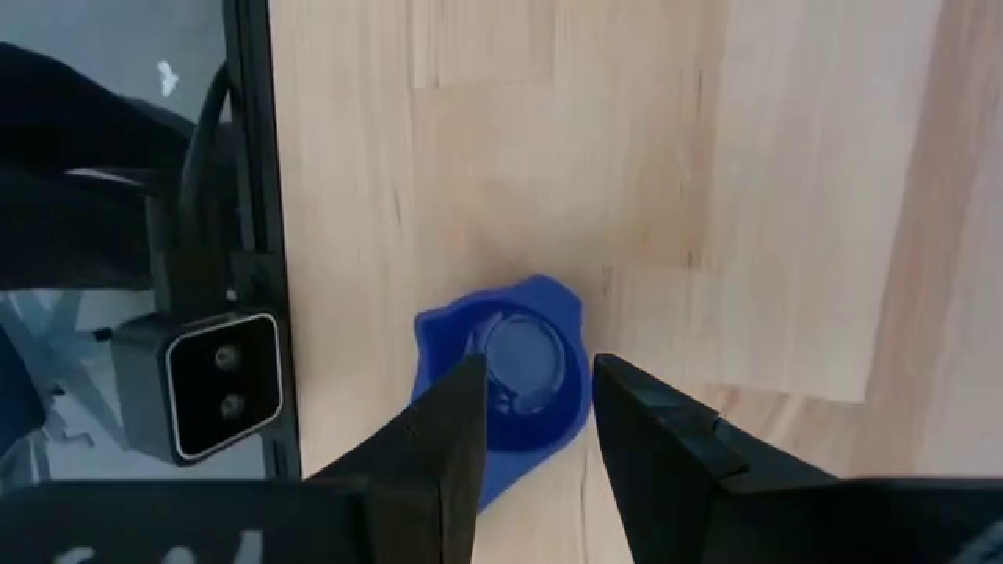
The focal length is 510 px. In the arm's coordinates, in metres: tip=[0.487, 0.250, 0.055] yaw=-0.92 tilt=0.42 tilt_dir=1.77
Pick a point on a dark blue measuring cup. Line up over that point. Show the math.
Dark blue measuring cup: pixel (513, 323)
Going straight down, the gripper lands at: (578, 333)
Offset right in the picture ~ -0.024 m
Offset up in the picture ~ -0.002 m
Picture right, in the arm's axes = (cos(yaw), sin(yaw)) = (cos(-0.92), sin(-0.92)) = (0.606, -0.796)
Picture up, in the arm's axes = (-sin(yaw), cos(yaw)) = (0.796, 0.606)
Move = offset right * picture right + offset up * picture up = -0.024 * (0.606, -0.796) + (-0.002) * (0.796, 0.606) = (-0.016, 0.018) m
Goal = tip + move = (0.487, 0.250) + (-0.016, 0.018) = (0.471, 0.268) m
Length of the move = sqrt((-0.016)**2 + 0.018**2) = 0.024 m
Lined up already (within 0.02 m)? 0.024 >= 0.02, so no
